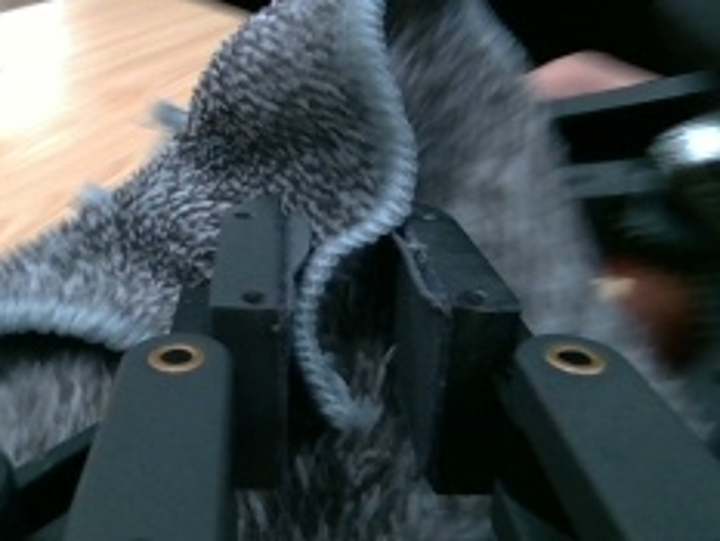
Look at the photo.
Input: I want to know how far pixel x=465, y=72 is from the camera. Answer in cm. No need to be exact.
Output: ~12 centimetres
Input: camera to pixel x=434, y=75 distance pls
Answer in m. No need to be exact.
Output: ~0.12 metres
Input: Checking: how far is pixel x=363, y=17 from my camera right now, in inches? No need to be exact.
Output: ~4 inches
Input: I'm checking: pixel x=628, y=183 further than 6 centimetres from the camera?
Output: yes
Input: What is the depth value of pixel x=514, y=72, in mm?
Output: ~123 millimetres
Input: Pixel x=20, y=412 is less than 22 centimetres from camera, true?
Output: yes
